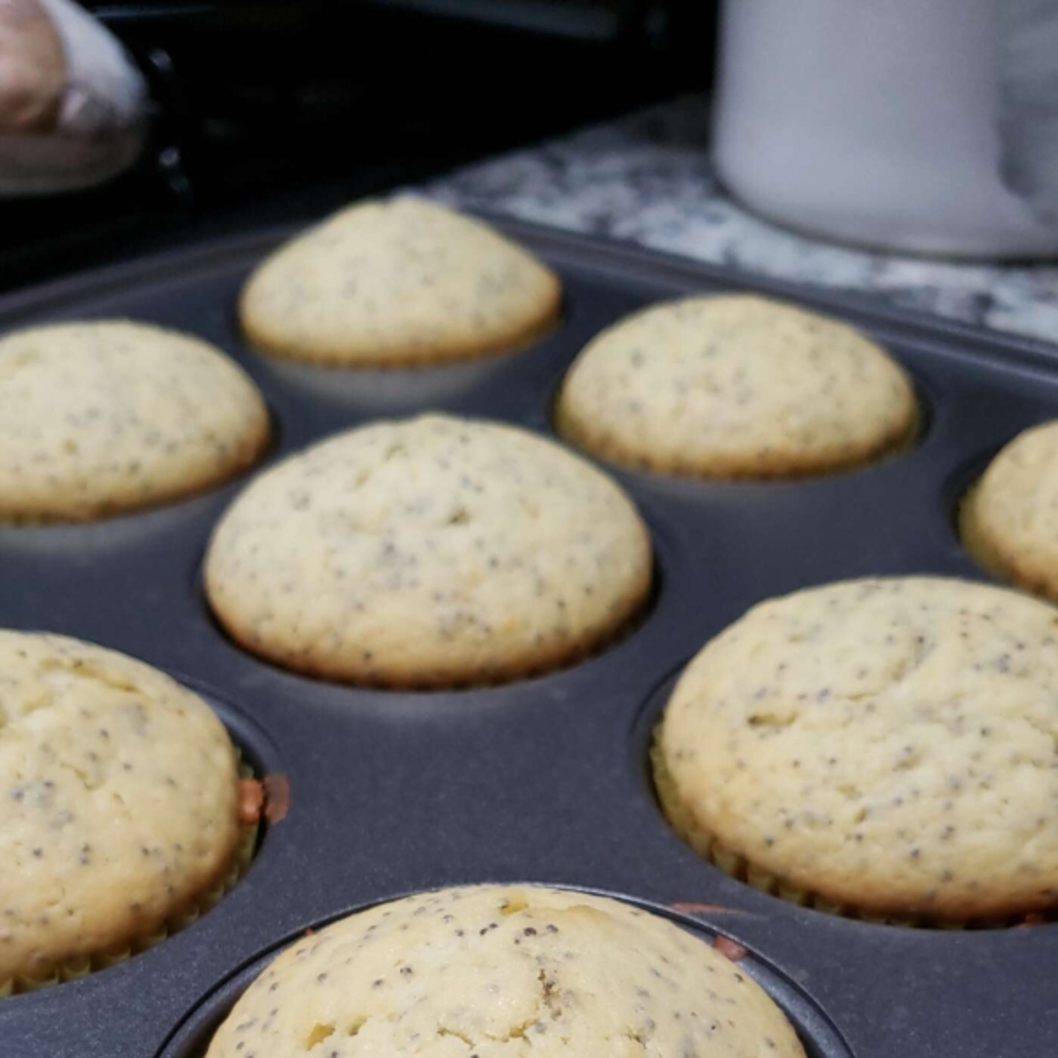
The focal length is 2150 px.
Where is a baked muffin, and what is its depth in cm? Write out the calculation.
Location: (427, 556)
Edges: (205, 566), (649, 549)
Apparent size = √((649 − 205)² + (566 − 549)²) = 444 px
True size ≈ 6.8 cm
Distance = focal length × true size / apparent size = 2150 × 6.8 / 444 = 32.9 cm
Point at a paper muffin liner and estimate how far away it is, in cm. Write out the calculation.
Location: (778, 880)
Edges: (662, 810), (1050, 919)
Apparent size = √((1050 − 662)² + (919 − 810)²) = 403 px
True size ≈ 5.5 cm
Distance = focal length × true size / apparent size = 2150 × 5.5 / 403 = 29.3 cm
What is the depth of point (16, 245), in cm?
43.3
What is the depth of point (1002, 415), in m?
0.38
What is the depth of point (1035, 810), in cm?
27.8
